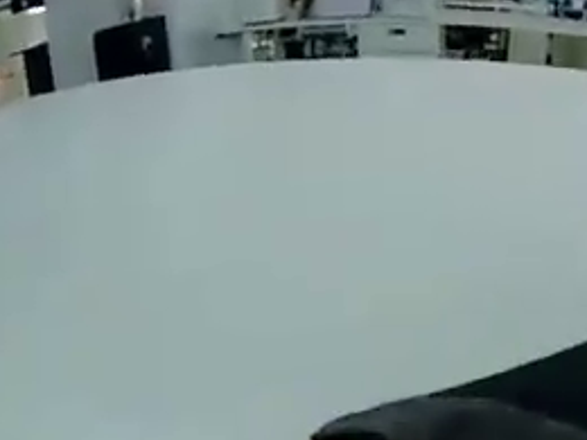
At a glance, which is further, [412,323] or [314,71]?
[314,71]

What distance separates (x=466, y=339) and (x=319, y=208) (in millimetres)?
175

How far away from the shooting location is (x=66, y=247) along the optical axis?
369 mm

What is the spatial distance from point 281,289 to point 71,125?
0.697 metres

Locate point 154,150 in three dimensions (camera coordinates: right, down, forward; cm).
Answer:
(-17.2, -8.5, 56.4)

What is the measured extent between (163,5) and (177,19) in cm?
11.2

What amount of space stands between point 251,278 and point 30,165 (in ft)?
1.632

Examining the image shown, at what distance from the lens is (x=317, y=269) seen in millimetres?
290

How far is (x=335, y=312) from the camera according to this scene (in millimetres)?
252

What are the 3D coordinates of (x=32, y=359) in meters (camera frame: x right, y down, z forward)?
(-0.162, 0.076, 0.248)

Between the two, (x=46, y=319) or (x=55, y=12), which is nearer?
(x=46, y=319)

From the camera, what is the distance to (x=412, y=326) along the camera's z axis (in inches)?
9.14

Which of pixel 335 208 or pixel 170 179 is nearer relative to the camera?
pixel 335 208

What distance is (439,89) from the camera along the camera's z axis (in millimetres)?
694

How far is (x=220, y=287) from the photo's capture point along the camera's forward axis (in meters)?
0.286

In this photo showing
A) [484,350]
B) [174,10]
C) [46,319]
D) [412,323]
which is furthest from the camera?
[174,10]

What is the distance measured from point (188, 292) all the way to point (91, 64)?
267.2 centimetres

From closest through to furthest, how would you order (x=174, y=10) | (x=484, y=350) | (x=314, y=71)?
(x=484, y=350), (x=314, y=71), (x=174, y=10)

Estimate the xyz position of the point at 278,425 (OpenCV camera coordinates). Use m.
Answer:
(-0.009, 0.085, 0.189)

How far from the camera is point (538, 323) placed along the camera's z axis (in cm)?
21.7

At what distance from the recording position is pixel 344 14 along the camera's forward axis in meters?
2.226

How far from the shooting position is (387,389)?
0.198 meters

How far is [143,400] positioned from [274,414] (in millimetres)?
67
